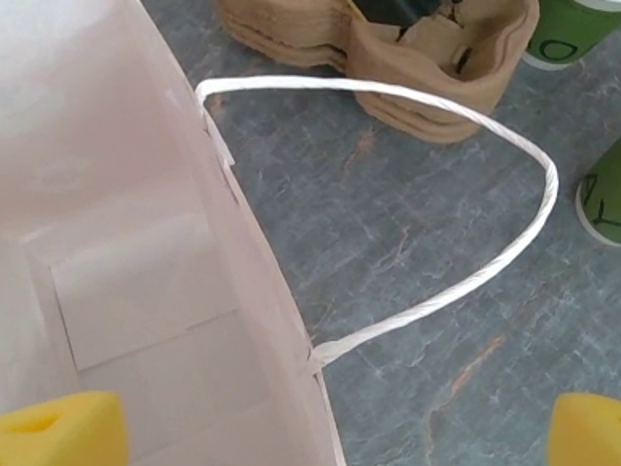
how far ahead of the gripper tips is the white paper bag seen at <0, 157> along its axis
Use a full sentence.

The remaining forward travel before the fingers are even with the white paper bag seen at <0, 157> is 176mm.

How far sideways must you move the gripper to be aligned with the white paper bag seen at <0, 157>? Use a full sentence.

Lining my fingers up with the white paper bag seen at <0, 157> takes a sideways move of 145mm left.

